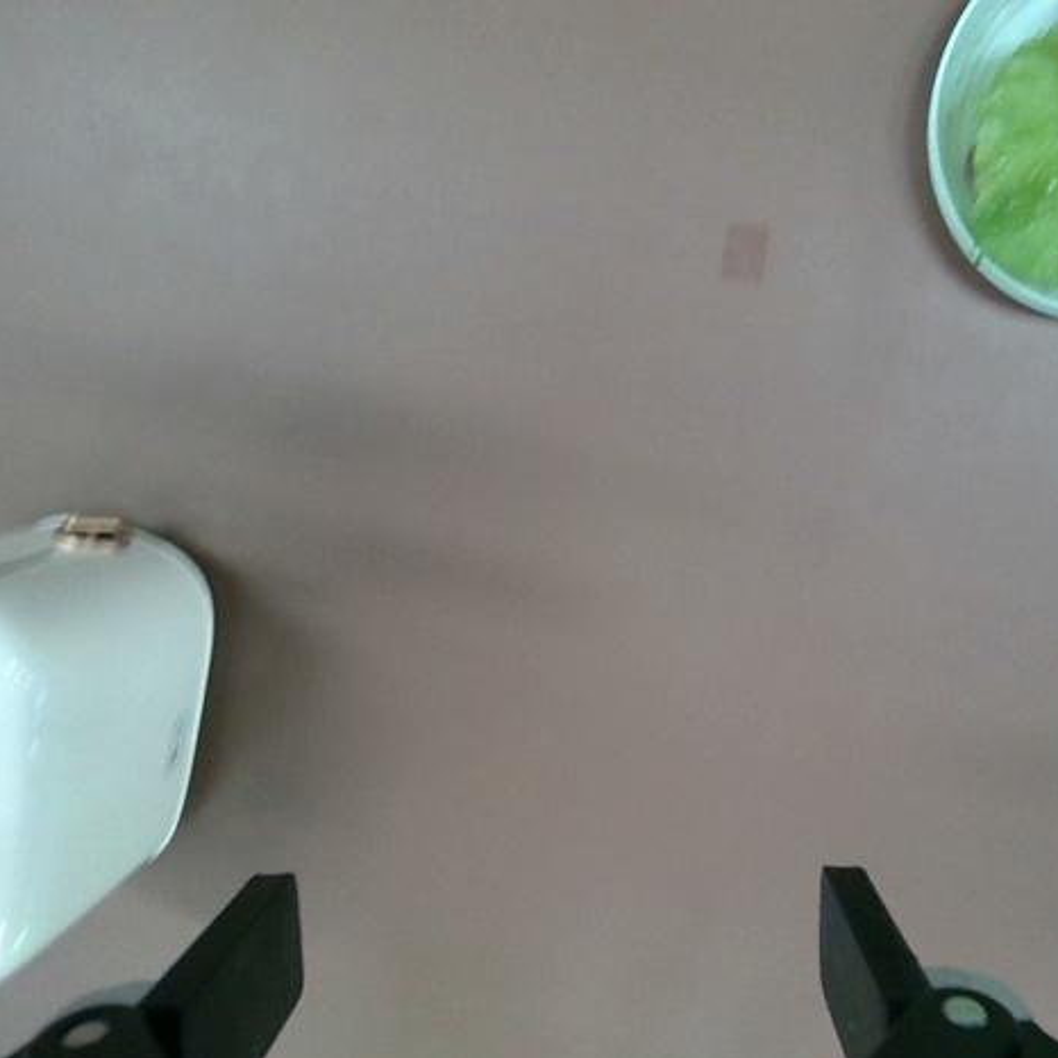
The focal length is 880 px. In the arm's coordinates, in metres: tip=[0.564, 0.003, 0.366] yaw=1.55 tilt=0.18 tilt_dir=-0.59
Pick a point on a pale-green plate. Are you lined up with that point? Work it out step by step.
Pale-green plate: pixel (959, 160)
Where the gripper would land: (662, 512)
Gap right in the picture ≈ 0.155 m
Gap up in the picture ≈ 0.189 m
Picture right, in the arm's axes = (cos(yaw), sin(yaw)) = (cos(1.55), sin(1.55)) = (0.021, 1.000)
Picture up, in the arm's axes = (-sin(yaw), cos(yaw)) = (-1.000, 0.021)
Move = gap right × picture right + gap up × picture up = 0.155 × (0.021, 1.000) + 0.189 × (-1.000, 0.021) = (-0.186, 0.159) m
Goal = tip + move = (0.564, 0.003) + (-0.186, 0.159) = (0.378, 0.162) m
Distance to move = √((-0.186)² + 0.159²) = 0.245 m
Lined up (within 0.02 m)? 0.245 ≥ 0.02, so no
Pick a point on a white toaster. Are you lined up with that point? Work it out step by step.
White toaster: pixel (46, 750)
Where the gripper would land: (662, 512)
Gap right in the picture ≈ -0.288 m
Gap up in the picture ≈ -0.087 m
Picture right, in the arm's axes = (cos(yaw), sin(yaw)) = (cos(1.55), sin(1.55)) = (0.021, 1.000)
Picture up, in the arm's axes = (-sin(yaw), cos(yaw)) = (-1.000, 0.021)
Move = gap right × picture right + gap up × picture up = -0.288 × (0.021, 1.000) + (-0.087) × (-1.000, 0.021) = (0.081, -0.290) m
Goal = tip + move = (0.564, 0.003) + (0.081, -0.290) = (0.645, -0.287) m
Distance to move = √(0.081² + (-0.290)²) = 0.301 m
Lined up (within 0.02 m)? 0.301 ≥ 0.02, so no
